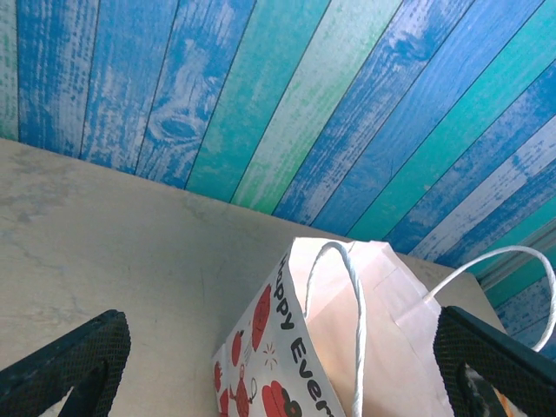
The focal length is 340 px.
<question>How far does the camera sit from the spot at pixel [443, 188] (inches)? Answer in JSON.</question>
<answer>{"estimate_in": 28.6}</answer>
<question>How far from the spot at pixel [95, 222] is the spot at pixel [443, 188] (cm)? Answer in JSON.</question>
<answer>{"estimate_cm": 67.2}</answer>
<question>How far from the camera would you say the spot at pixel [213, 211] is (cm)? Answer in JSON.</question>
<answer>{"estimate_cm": 64.5}</answer>
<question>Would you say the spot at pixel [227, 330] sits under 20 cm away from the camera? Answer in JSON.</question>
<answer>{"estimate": false}</answer>
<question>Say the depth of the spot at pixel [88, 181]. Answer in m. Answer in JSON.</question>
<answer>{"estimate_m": 0.562}</answer>
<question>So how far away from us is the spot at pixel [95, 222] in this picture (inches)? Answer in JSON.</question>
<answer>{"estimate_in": 20.3}</answer>
